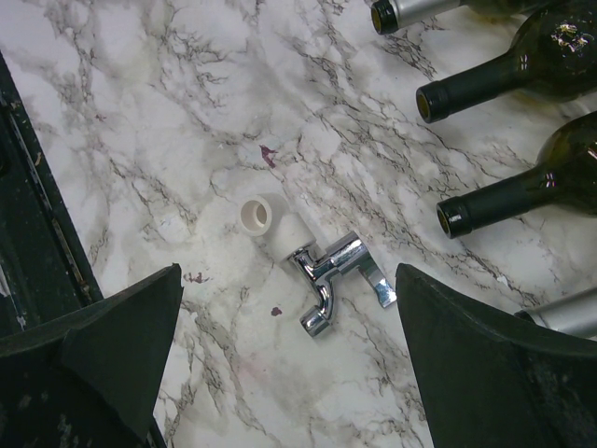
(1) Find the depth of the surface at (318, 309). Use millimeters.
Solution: The camera is 296mm from the surface at (318, 309).
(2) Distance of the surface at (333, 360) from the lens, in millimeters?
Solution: About 300mm.
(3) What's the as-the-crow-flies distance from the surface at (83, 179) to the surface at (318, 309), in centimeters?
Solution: Estimated: 28.8cm.
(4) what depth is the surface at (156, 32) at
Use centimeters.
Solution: About 41.6cm.
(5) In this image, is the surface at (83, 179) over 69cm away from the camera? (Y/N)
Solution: N
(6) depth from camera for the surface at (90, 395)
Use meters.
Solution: It's 0.086m away.
